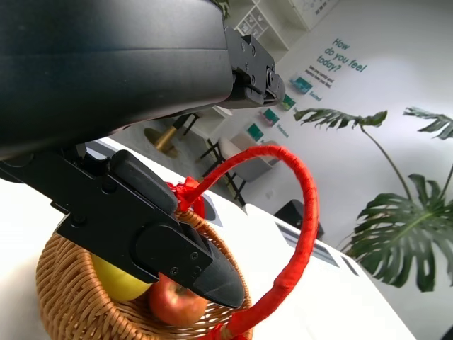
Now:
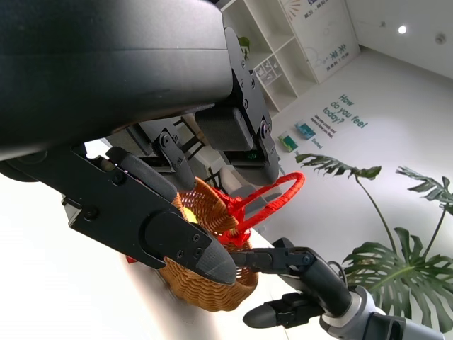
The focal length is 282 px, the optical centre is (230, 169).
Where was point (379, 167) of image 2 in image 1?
[385, 112]
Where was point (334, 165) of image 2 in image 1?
[336, 117]
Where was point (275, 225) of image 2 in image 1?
[283, 187]
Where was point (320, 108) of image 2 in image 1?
[314, 57]
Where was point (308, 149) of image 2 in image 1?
[307, 103]
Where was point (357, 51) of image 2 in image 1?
out of view
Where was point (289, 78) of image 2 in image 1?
[277, 31]
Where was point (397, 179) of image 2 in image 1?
[405, 122]
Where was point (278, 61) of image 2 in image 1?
[262, 12]
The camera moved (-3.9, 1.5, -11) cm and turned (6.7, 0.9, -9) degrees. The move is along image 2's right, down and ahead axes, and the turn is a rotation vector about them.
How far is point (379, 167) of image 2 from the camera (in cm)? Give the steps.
In image 1: (385, 112)
Lens distortion: small
Corrected for the turn = (385, 112) rotated by (-6.7, -0.9, 9) degrees = (382, 170)
Parallax in x = 382 − 379 = 3 px, too small to triangulate
Estimated depth ≈ 195.1 cm
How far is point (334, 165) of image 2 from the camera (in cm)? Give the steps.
In image 1: (336, 117)
Lens distortion: small
Corrected for the turn = (336, 117) rotated by (-6.7, -0.9, 9) degrees = (334, 167)
Parallax in y = 167 − 165 = 2 px, too small to triangulate
Estimated depth ≈ 202.5 cm
